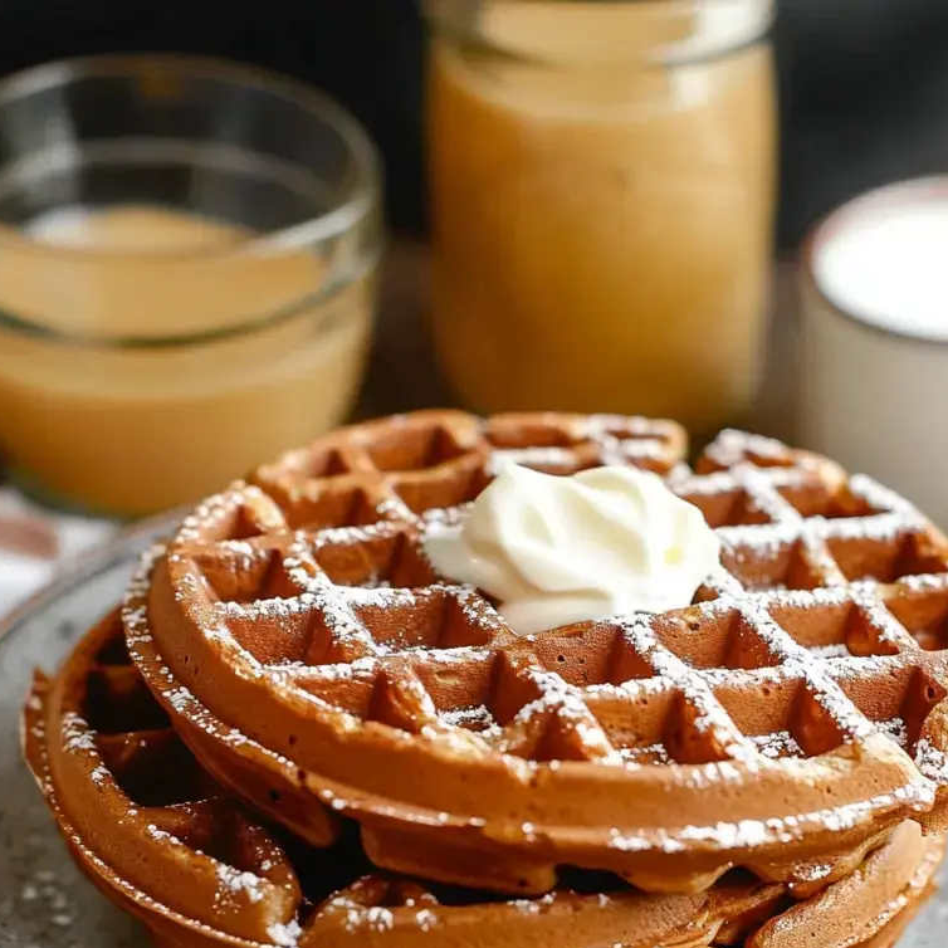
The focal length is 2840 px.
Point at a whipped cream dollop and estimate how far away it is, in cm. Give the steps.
Location: (577, 547)
Edges: (424, 547), (717, 545)
Apparent span = √((717 - 424)² + (547 - 545)²) = 293 px
Real span ≈ 5.2 cm
Distance = focal length × real span / apparent span = 2840 × 5.2 / 293 = 50.4 cm
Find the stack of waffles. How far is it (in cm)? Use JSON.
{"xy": [536, 760], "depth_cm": 47.4}
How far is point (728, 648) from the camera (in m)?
0.51
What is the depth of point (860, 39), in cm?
78.0
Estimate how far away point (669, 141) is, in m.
0.66
